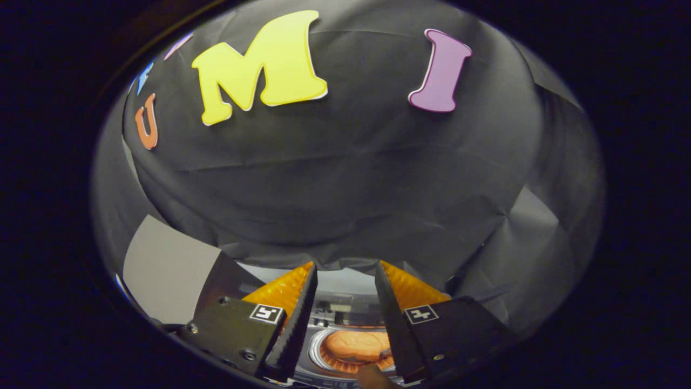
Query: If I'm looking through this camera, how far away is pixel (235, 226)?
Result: Approximately 71.0 cm.
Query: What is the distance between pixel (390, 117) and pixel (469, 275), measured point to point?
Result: Approximately 72.9 cm.
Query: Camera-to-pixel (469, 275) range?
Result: Approximately 51.7 cm.
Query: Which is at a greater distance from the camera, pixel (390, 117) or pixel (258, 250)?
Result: Pixel (258, 250).
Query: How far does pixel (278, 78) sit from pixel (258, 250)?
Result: Approximately 109.6 cm.
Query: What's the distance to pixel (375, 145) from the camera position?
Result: Approximately 41.8 cm.
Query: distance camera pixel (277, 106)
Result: Approximately 31.1 cm.
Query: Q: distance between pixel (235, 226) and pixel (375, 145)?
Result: Approximately 76.5 cm.
